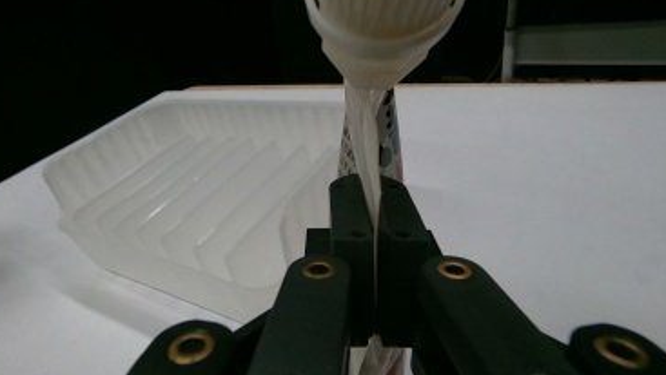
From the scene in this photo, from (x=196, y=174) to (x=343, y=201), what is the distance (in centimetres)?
27.0

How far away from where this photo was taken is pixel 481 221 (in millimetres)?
285

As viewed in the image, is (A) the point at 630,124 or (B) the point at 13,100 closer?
(A) the point at 630,124

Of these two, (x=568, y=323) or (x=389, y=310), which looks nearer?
(x=389, y=310)

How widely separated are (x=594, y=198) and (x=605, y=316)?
105mm

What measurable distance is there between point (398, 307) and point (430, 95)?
43.7 centimetres

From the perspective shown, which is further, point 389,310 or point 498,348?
point 389,310

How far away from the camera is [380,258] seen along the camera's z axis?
0.274 feet

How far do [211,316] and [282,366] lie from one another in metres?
0.23

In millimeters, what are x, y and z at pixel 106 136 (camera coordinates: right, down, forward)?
(-192, -43, 332)

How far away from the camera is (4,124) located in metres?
1.02

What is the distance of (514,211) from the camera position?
0.29 metres

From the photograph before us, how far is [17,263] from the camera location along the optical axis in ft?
1.17

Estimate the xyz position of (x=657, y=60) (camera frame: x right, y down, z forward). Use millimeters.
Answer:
(1143, -447, 1392)

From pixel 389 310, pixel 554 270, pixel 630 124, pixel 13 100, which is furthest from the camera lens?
pixel 13 100

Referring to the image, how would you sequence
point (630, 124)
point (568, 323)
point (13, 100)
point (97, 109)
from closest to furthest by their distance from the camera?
point (568, 323) < point (630, 124) < point (13, 100) < point (97, 109)

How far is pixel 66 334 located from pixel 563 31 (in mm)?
1715

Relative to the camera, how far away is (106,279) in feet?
1.03

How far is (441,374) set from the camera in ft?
0.22

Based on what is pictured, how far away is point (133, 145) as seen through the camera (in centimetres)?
35.0

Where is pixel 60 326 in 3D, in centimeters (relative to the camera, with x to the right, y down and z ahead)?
(-19.6, 10.1, 27.9)

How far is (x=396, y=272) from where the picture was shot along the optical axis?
80 mm

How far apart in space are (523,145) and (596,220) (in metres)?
0.11
